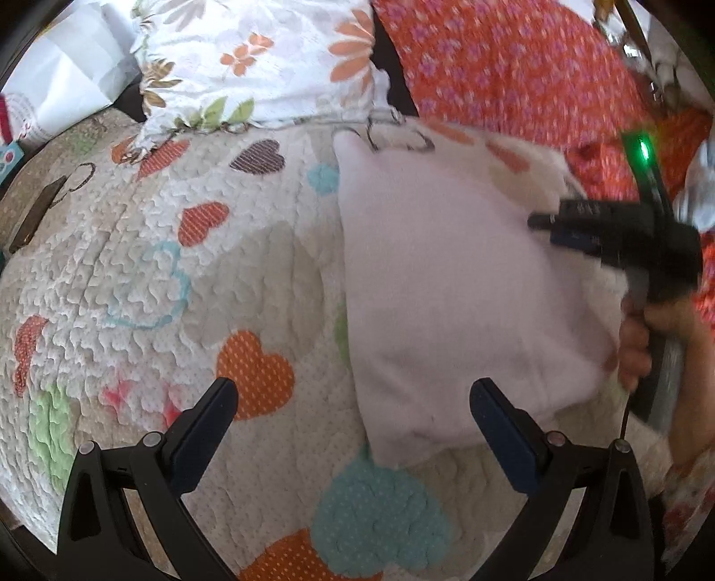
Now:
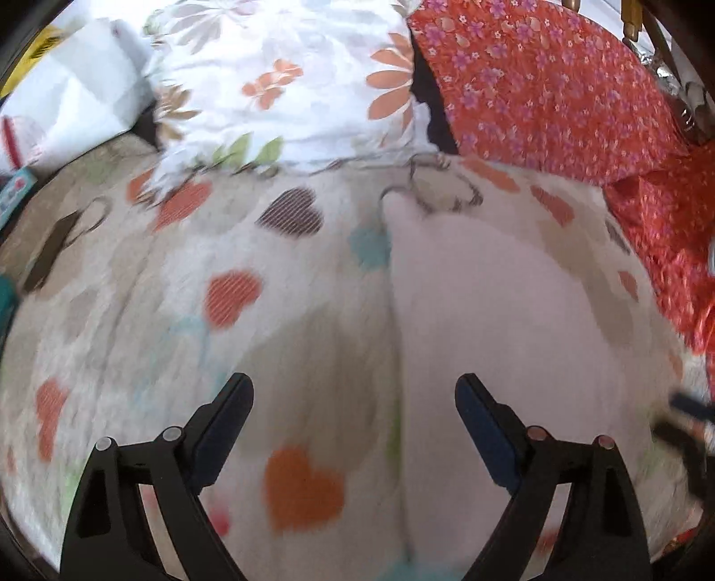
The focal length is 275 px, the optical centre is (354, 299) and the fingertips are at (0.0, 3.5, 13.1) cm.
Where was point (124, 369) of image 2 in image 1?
[100, 291]
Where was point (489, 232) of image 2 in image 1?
[439, 173]
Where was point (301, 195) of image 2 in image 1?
[268, 145]
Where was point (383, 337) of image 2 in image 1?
[333, 242]
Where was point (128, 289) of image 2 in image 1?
[110, 228]
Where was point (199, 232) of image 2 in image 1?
[176, 177]
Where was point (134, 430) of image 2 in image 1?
[105, 340]
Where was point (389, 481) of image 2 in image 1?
[339, 365]
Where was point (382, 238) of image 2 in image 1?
[336, 171]
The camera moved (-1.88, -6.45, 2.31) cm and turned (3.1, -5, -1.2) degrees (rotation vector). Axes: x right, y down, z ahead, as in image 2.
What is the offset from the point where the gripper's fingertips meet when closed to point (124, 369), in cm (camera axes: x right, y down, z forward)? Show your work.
Same point in image 1: (100, 291)
Lens distortion: too large to triangulate
Depth ≈ 17.6 cm
Right of the camera ≈ -20.6 cm
Down from the camera ≈ 6.3 cm
Offset = (right, down, depth) - fingertips = (-20.6, 6.3, 17.6) - (0.0, 3.5, 13.1) = (-20.6, 2.8, 4.5) cm
Would the fingertips close on that exact spot? no
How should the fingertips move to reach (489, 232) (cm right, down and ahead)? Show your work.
Same point in image 1: (439, 173)
Lens distortion: too large to triangulate
Depth ≈ 24.8 cm
Right of the camera ≈ 13.7 cm
Down from the camera ≈ -6.8 cm
Offset = (right, down, depth) - fingertips = (13.7, -6.8, 24.8) - (0.0, 3.5, 13.1) = (13.7, -10.3, 11.7) cm
Would the fingertips close on that exact spot? no
